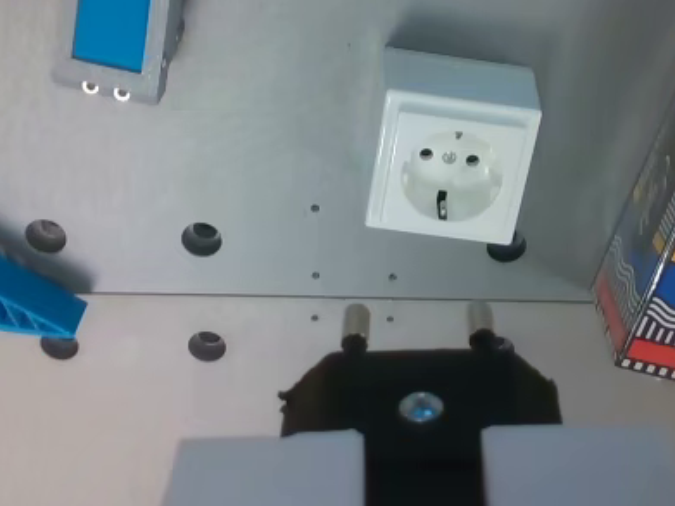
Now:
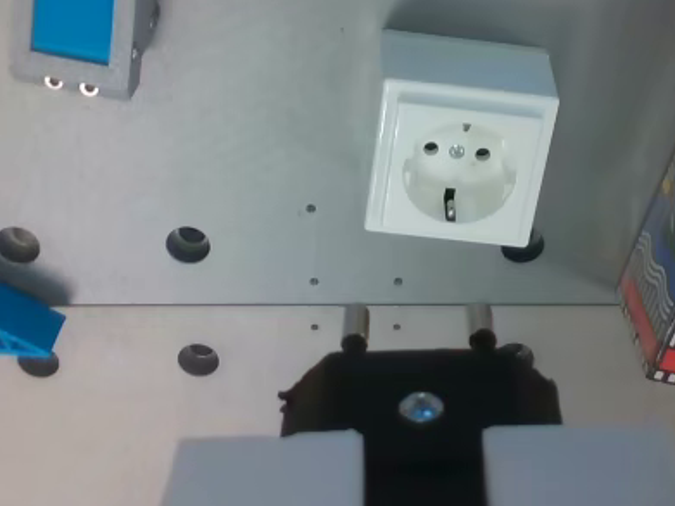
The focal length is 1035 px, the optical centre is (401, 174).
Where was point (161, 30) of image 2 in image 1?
[186, 42]
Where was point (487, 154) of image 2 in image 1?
[476, 160]
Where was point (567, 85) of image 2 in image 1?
[548, 100]
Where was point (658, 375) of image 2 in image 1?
[625, 363]
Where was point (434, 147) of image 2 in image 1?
[429, 153]
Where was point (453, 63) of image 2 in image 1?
[447, 77]
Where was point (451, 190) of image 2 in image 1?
[443, 192]
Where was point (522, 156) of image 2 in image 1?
[507, 162]
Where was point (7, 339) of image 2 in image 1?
[36, 320]
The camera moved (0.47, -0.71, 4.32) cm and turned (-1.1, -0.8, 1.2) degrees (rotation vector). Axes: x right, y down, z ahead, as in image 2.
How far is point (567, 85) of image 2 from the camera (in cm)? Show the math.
Match in image 1: (548, 100)
Lens distortion: small
Corrected for the turn = (548, 100) rotated by (1.1, 0.8, -1.2) degrees = (561, 77)
Parallax in y = 77 - 85 = -8 px, too small to triangulate
Depth ~ 40.2 cm
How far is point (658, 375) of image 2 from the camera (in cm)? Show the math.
Match in image 1: (625, 363)
Lens distortion: small
Corrected for the turn = (625, 363) rotated by (1.1, 0.8, -1.2) degrees = (643, 338)
Parallax in y = 338 - 375 = -37 px
Pixels from centre = 338 - 174 = 164 px
Depth = (focal length * move down - pixels from centre * move ahead) / parallax = (1035 * (-0.71) - 164 * 4.32) / (-37) = (-734.85 - 708.48) / (-37) = -1443.33 / (-37) = 39.0 cm
